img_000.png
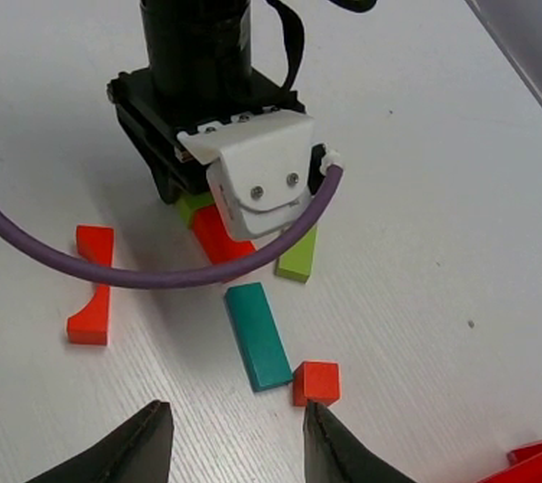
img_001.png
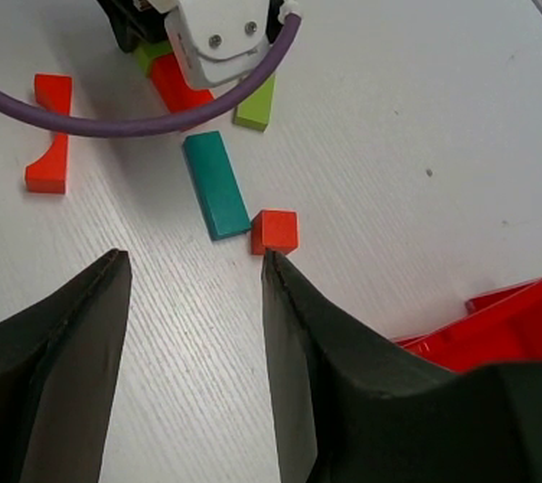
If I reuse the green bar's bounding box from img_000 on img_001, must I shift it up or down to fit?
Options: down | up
up
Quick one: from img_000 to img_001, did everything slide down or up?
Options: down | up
up
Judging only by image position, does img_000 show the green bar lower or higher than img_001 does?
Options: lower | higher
lower
